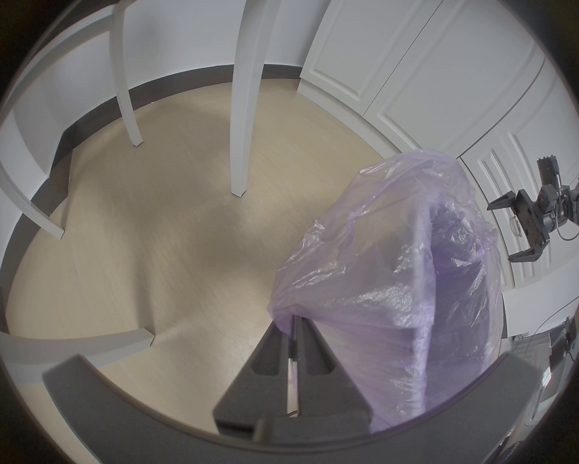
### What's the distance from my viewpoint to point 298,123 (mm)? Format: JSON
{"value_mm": 516}

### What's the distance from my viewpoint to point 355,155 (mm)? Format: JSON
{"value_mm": 541}

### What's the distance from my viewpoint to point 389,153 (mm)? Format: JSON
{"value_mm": 579}

